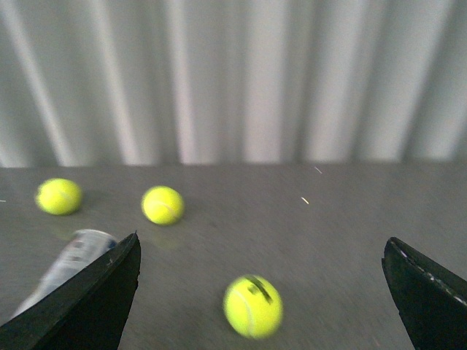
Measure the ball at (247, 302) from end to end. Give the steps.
Actual size ≈ 7.3 cm
Edge pixels: (230, 285), (275, 329)
Apparent size = √((275 − 230)² + (329 − 285)²) = 63 px
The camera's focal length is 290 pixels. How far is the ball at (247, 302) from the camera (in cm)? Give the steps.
Depth = focal length × actual size ÷ apparent size = 290 × 7.3 ÷ 63 = 33.6 cm
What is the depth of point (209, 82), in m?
0.620
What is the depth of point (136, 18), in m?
0.559
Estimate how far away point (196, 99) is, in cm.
62.8
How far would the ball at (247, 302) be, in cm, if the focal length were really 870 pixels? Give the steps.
Depth = focal length × actual size ÷ apparent size = 870 × 7.3 ÷ 63 = 100.8 cm
